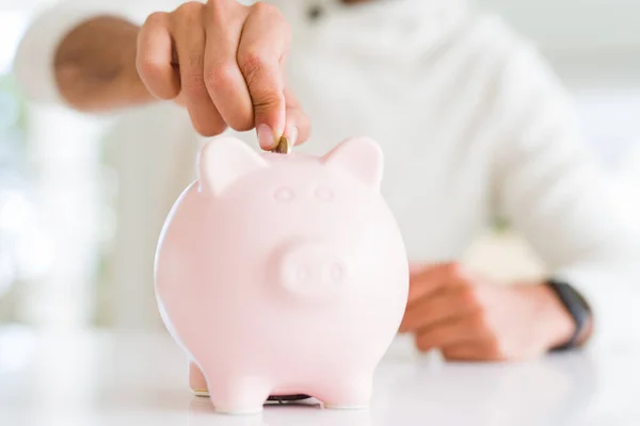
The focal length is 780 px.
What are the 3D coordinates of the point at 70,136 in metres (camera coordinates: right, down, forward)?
(-1.02, -0.31, 3.19)

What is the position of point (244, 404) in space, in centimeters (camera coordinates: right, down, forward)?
(-5, 13, 53)

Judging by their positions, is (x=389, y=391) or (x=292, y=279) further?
(x=389, y=391)

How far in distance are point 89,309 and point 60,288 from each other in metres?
0.15

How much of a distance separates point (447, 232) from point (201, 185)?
1.02 metres

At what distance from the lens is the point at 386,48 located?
57.2 inches

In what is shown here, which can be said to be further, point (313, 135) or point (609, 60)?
point (609, 60)

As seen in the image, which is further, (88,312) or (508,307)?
(88,312)

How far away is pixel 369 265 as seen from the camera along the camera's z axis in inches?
20.5

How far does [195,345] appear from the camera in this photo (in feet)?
1.73

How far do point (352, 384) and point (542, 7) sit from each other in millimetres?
2094

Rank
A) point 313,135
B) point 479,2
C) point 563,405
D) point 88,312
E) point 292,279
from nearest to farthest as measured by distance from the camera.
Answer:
1. point 292,279
2. point 563,405
3. point 313,135
4. point 479,2
5. point 88,312

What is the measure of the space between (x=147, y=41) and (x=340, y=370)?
32cm

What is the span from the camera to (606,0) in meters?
2.29

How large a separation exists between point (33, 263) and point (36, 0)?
1073 millimetres

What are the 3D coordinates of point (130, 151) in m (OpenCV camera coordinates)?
(-0.39, -0.13, 1.62)

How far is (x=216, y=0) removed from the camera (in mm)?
654

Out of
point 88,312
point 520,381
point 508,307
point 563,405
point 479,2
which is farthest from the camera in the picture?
point 88,312

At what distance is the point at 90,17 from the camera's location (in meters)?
1.14

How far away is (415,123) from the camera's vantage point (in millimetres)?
1482

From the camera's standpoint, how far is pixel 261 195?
519mm

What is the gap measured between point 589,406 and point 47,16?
0.95 meters

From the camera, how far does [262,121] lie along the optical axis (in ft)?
1.93
